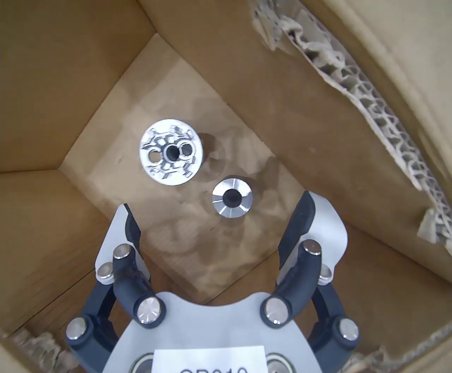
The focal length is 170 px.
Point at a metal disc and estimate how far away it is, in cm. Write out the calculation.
Location: (231, 196)
Edges: (212, 201), (252, 194)
Apparent size = √((252 − 212)² + (201 − 194)²) = 41 px
Physical size ≈ 3.8 cm
Distance from the camera = focal length × physical size ÷ apparent size = 170 × 3.8 ÷ 41 = 15.8 cm
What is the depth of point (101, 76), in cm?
17.3
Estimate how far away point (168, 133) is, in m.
0.149
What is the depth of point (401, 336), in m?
0.075
